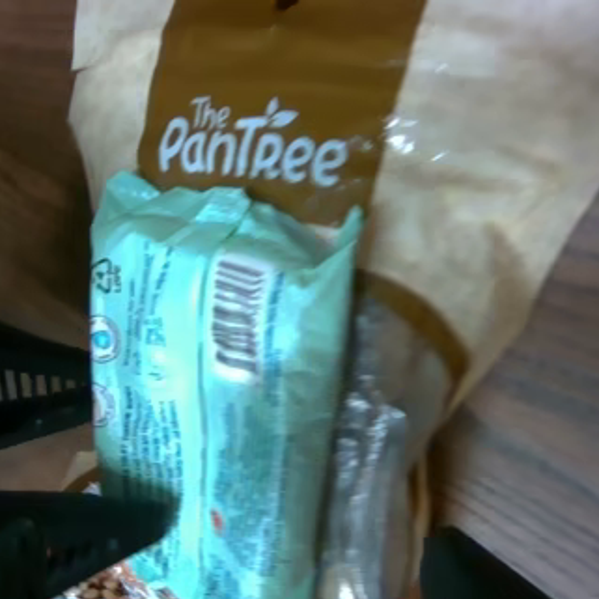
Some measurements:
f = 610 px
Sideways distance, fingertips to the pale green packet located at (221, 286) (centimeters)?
0.7 centimetres to the left
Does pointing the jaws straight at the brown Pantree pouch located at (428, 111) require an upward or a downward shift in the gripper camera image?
up
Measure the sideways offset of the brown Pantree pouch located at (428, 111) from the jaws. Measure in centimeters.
3.8 centimetres to the right
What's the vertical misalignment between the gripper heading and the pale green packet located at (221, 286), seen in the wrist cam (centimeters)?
2.6 centimetres up
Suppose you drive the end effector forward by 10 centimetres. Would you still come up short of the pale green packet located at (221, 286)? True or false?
false
